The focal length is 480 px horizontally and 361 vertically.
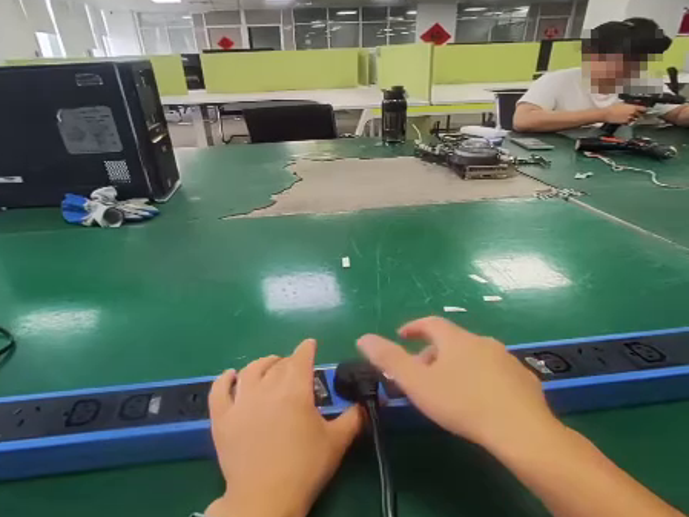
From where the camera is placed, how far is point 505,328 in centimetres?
56.7

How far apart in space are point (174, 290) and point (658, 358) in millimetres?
548

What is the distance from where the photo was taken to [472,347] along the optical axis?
1.052ft

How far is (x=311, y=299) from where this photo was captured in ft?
2.020

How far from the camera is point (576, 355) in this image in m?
0.449

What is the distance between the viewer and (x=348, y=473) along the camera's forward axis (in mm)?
365

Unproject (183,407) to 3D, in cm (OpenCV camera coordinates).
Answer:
(-12.5, 15.1, 38.2)

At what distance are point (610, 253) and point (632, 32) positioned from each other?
1.547m

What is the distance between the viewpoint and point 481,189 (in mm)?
1042

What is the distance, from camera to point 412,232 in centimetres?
80.8

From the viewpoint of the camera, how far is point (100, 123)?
0.908 meters

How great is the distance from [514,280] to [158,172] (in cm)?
75.5

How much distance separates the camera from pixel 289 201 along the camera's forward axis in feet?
3.211

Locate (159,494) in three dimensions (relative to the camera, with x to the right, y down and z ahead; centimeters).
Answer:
(-13.1, 21.7, 35.5)

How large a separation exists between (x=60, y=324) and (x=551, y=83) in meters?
1.966

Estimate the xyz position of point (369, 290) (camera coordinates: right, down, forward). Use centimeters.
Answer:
(3.1, 5.2, 63.7)
